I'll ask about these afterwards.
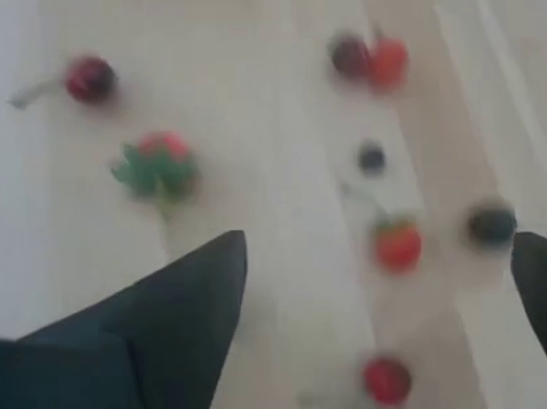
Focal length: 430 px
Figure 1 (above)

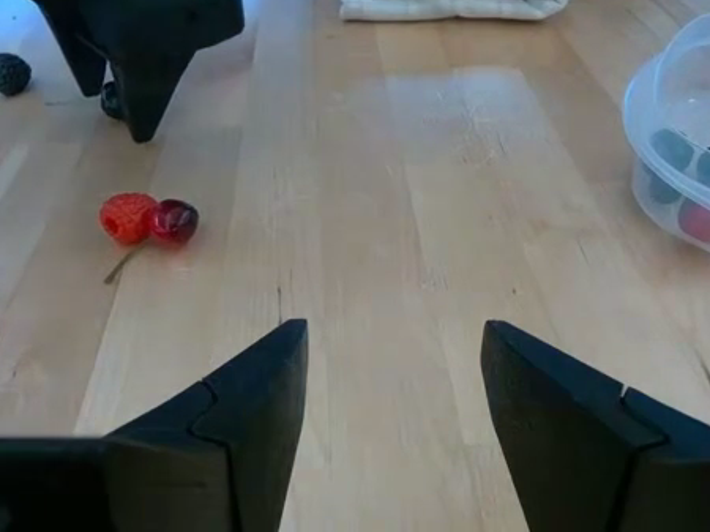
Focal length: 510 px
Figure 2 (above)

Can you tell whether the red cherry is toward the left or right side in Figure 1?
right
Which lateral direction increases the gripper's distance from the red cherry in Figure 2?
right
